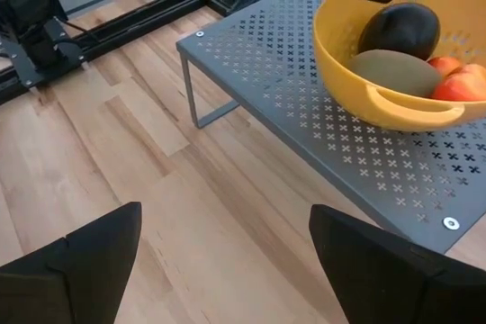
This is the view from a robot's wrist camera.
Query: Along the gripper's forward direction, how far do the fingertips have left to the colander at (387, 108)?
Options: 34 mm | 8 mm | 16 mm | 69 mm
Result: 69 mm
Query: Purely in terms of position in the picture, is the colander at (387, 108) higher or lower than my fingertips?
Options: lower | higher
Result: higher
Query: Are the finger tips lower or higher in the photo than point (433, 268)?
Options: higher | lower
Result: higher
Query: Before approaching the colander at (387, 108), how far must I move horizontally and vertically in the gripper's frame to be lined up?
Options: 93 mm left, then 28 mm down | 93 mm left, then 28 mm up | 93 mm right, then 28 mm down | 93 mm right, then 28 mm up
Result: 93 mm right, then 28 mm up
